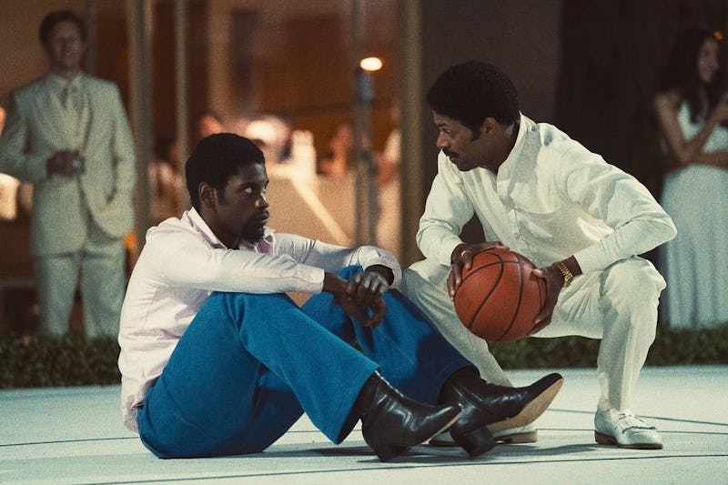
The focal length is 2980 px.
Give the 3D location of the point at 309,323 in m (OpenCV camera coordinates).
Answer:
(-0.15, 0.22, 8.25)

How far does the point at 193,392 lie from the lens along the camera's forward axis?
869 centimetres

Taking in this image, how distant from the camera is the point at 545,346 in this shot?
57.1ft

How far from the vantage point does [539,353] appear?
57.2 feet

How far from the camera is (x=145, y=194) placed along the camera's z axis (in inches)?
813

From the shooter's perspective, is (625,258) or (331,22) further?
(331,22)

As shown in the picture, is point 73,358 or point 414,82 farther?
point 414,82

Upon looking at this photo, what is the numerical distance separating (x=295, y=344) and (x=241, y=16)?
13.4 metres

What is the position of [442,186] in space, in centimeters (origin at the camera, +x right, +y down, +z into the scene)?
(27, -19, 1029)

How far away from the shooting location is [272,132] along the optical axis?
21.5m

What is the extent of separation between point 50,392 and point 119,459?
6232 mm

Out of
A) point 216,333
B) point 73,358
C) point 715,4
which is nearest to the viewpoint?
point 216,333

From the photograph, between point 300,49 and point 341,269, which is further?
point 300,49

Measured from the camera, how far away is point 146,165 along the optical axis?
20.6 metres

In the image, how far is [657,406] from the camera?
12.4m

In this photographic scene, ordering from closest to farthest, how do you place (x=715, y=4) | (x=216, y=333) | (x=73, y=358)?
(x=216, y=333), (x=73, y=358), (x=715, y=4)

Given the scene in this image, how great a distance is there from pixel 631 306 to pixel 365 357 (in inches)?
51.1

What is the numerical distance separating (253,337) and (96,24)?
1213 cm

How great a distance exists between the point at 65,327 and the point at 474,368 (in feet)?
33.5

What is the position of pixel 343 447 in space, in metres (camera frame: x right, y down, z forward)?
(-0.07, 0.67, 9.74)

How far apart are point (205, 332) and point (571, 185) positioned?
1.60 meters

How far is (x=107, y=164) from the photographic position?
19.0 m

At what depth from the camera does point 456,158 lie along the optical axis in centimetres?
966
